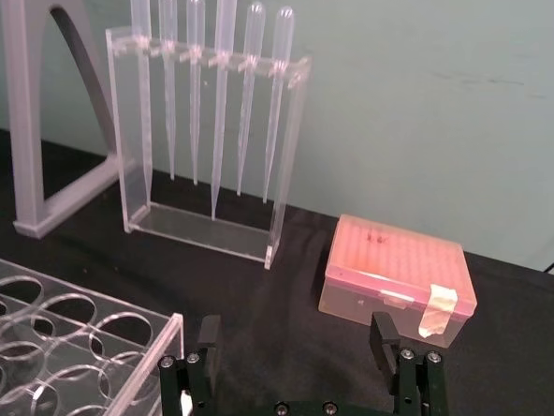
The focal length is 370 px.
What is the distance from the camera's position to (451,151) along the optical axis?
2.231 ft

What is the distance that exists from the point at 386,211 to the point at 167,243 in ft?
1.76

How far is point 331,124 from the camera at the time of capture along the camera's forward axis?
70.4 cm

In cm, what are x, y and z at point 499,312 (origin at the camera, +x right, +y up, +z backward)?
(21.3, -10.0, -35.6)

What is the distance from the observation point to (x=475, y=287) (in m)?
0.38

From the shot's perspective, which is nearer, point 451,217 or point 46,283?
point 46,283

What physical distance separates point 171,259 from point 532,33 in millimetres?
613

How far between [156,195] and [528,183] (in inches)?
25.65

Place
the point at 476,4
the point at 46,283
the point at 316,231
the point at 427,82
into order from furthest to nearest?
the point at 427,82 > the point at 476,4 > the point at 316,231 > the point at 46,283

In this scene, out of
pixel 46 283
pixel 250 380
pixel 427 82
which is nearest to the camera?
pixel 46 283

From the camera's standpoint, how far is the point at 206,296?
0.32 m

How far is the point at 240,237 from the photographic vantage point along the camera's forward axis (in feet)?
1.27

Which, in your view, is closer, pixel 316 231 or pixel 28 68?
pixel 28 68

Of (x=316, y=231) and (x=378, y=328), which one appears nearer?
(x=378, y=328)

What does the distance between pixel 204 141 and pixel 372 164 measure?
1.172 feet

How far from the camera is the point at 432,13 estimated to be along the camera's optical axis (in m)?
0.57

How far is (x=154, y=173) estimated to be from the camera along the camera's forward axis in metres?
0.48

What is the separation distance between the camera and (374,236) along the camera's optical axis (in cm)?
33.8

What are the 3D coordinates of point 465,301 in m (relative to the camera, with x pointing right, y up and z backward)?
(0.145, -0.072, -0.284)

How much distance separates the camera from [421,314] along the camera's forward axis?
0.972ft

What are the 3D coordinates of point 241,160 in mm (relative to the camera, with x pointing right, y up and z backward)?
(-31, 42, -327)

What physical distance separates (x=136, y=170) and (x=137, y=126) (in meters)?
0.04

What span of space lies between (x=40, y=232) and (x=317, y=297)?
27.2 cm
